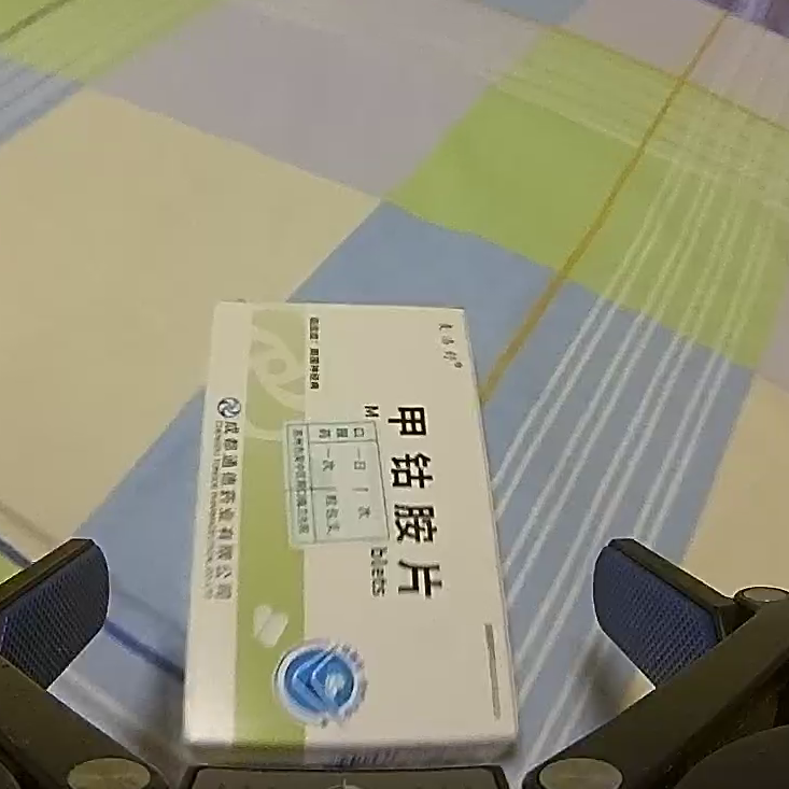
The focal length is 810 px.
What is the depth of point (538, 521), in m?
0.209
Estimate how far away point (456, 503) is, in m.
0.183
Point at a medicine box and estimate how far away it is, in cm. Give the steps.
Pixel: (347, 525)
Endpoints: (195, 532), (494, 538)
Size in pixels = sqrt((494 - 195)^2 + (538 - 532)^2) = 299 px
Real size ≈ 6.7 cm
Distance = focal length * real size / size in pixels = 810 * 6.7 / 299 = 18.2 cm
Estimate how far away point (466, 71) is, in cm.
34.0
